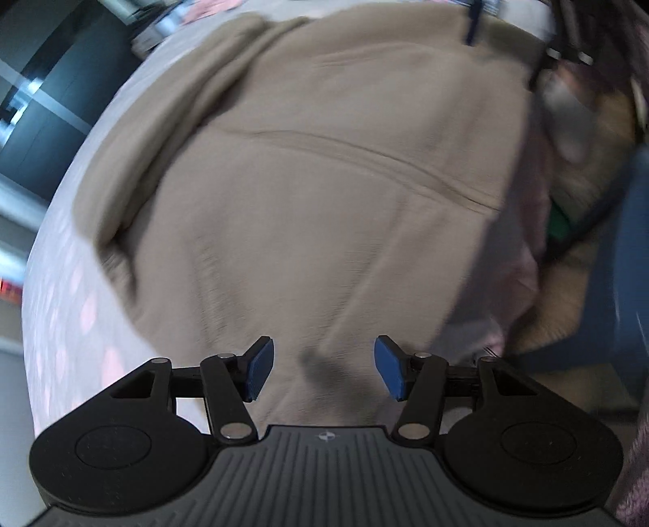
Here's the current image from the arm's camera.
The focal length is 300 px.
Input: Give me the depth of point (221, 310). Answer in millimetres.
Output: Point (221, 310) sits about 229 mm away.
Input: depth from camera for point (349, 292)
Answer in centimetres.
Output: It's roughly 19.3 cm from the lens.
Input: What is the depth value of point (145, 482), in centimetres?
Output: 3.9 cm or so.
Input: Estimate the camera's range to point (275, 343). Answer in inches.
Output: The depth is 7.9 in.
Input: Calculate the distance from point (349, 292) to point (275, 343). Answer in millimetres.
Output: Approximately 62 mm.
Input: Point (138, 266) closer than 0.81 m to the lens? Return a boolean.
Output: true
